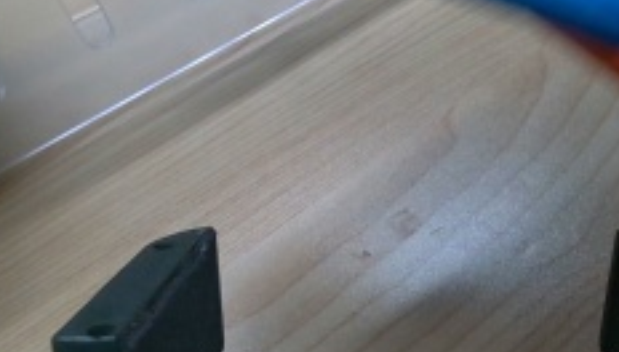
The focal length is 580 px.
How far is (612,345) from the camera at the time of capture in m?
0.100

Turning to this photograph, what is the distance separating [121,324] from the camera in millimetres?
71

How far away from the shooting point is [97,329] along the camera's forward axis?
2.75 inches

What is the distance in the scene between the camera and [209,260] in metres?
0.095
